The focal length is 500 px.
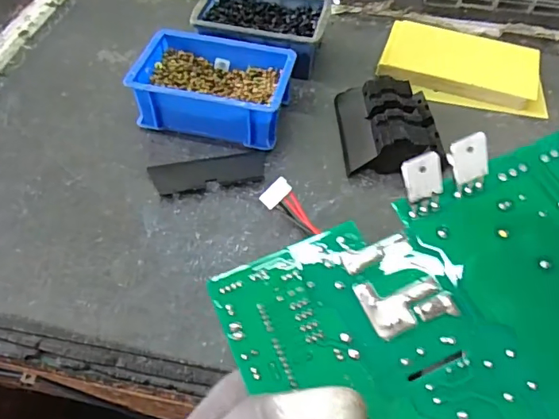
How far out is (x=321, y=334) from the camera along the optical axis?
0.194 meters

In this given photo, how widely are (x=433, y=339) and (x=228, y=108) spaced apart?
12.56 inches

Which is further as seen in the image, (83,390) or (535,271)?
(83,390)

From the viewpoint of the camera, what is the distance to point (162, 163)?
0.471m

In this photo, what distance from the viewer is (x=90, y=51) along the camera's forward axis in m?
0.585

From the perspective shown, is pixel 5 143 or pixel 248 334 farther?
pixel 5 143

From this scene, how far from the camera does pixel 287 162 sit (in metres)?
0.477

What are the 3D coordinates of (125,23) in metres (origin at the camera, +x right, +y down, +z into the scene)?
(-0.194, -0.236, 0.627)

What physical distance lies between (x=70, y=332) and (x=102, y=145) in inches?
7.75

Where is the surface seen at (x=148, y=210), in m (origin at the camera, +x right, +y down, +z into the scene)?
(-0.114, 0.001, 0.431)

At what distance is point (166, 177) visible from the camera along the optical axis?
457mm

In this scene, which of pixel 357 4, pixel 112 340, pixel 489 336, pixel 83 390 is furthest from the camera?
pixel 357 4

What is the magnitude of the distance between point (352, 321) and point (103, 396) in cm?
28.2

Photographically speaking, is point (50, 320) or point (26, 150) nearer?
point (50, 320)

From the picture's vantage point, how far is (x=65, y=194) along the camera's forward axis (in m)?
0.440

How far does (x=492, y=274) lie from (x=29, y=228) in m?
0.364

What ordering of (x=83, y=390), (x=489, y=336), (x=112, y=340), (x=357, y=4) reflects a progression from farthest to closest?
(x=357, y=4) → (x=83, y=390) → (x=112, y=340) → (x=489, y=336)

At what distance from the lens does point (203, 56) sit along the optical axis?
0.524m

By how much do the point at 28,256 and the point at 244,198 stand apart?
0.182 metres

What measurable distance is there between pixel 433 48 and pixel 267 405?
1.740ft

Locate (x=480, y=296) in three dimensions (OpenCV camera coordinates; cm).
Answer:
(8.1, 3.5, 19.8)

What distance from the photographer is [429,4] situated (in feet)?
2.267

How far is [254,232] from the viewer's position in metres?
0.422
